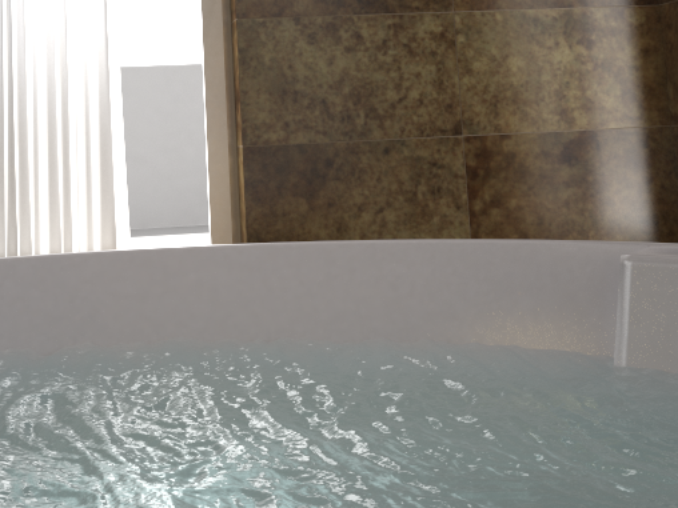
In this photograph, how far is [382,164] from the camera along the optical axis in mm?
3306

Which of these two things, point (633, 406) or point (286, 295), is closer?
point (633, 406)

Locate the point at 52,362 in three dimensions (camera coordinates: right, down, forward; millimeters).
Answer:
(-388, 144, 1620)

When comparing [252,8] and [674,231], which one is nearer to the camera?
[252,8]

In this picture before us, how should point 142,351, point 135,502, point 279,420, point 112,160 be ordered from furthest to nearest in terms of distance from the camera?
point 112,160 > point 142,351 > point 279,420 > point 135,502

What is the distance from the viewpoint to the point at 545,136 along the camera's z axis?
11.2ft

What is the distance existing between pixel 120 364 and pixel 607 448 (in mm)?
736

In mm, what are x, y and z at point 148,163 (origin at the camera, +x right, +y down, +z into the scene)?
(-934, -433, 5709)

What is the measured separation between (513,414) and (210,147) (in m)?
2.15

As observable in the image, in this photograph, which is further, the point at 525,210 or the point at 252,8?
the point at 525,210

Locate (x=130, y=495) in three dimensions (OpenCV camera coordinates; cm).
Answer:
(-17, 19, 102)

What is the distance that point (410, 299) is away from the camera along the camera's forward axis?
1761 millimetres

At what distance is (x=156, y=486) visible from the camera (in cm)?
103

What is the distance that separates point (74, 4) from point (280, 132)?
2.22 ft

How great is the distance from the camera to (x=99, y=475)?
1.09 meters

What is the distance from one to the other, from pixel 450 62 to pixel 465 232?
19.0 inches

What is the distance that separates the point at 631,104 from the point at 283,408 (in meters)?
2.38

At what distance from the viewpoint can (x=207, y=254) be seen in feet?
6.08

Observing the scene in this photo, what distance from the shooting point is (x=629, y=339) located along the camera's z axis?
1.51 meters

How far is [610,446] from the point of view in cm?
116

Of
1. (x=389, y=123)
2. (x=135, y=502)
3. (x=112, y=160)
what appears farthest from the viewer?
(x=389, y=123)

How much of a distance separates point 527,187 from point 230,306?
5.78 ft

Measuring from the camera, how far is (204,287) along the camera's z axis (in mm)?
1825
